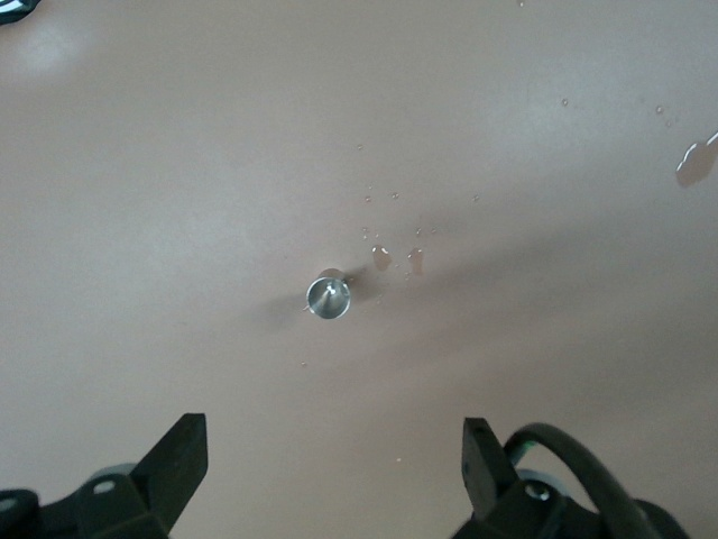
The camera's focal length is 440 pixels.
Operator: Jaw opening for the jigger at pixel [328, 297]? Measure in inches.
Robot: About 2.0 in.
